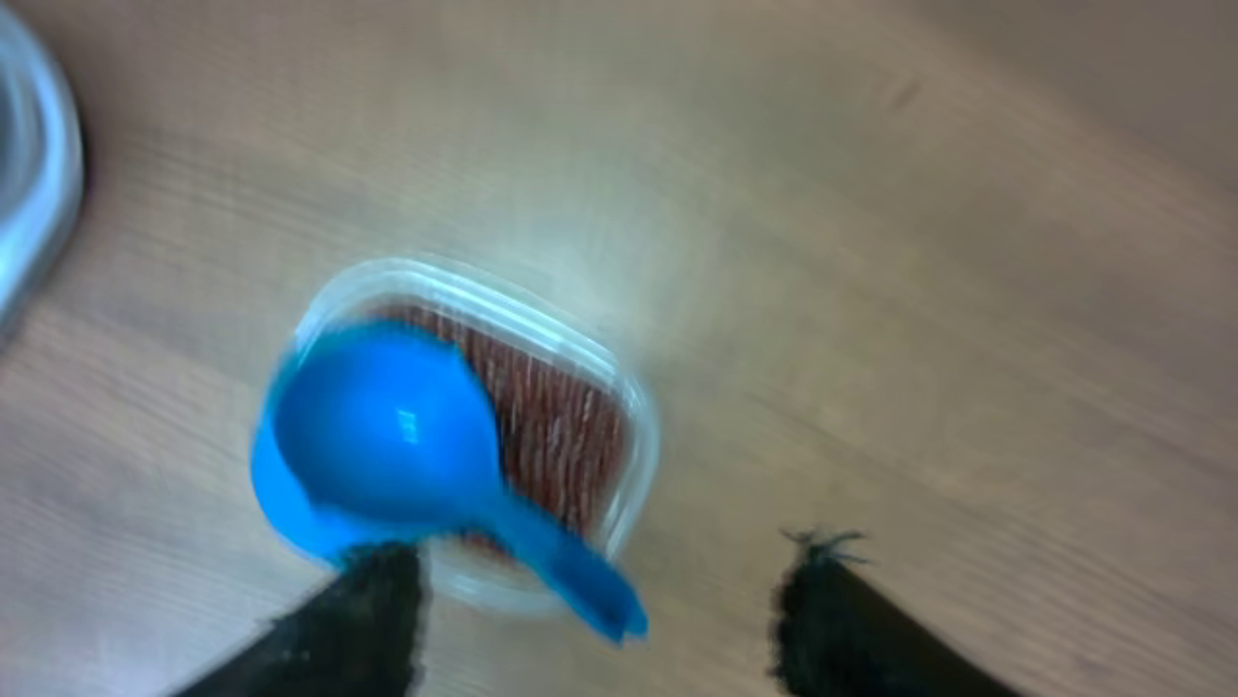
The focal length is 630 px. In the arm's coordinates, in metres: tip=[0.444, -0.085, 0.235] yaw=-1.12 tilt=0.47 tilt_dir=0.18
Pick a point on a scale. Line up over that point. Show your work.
Scale: at (41, 134)
Spot straight below the gripper: (558, 433)
Error right in the picture ~ -0.237 m
Error up in the picture ~ 0.136 m
Picture right, in the arm's axes = (cos(yaw), sin(yaw)) = (cos(-1.12), sin(-1.12)) = (0.436, -0.900)
Picture up, in the arm's axes = (-sin(yaw), cos(yaw)) = (0.900, 0.436)
Move = error right * picture right + error up * picture up = -0.237 * (0.436, -0.900) + 0.136 * (0.900, 0.436) = (0.019, 0.273) m
Target = tip + move = (0.444, -0.085) + (0.019, 0.273) = (0.463, 0.188) m
Distance to move = sqrt(0.019**2 + 0.273**2) = 0.274 m
Already lined up (within 0.02 m)? 0.274 >= 0.02, so no
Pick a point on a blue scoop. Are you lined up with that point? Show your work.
Blue scoop: at (376, 448)
Spot straight below the gripper: (558, 433)
Error right in the picture ~ -0.079 m
Error up in the picture ~ -0.005 m
Picture right, in the arm's axes = (cos(yaw), sin(yaw)) = (cos(-1.12), sin(-1.12)) = (0.436, -0.900)
Picture up, in the arm's axes = (-sin(yaw), cos(yaw)) = (0.900, 0.436)
Move = error right * picture right + error up * picture up = -0.079 * (0.436, -0.900) + (-0.005) * (0.900, 0.436) = (-0.039, 0.069) m
Target = tip + move = (0.444, -0.085) + (-0.039, 0.069) = (0.405, -0.016) m
Distance to move = sqrt((-0.039)**2 + 0.069**2) = 0.079 m
Lined up (within 0.02 m)? 0.079 >= 0.02, so no
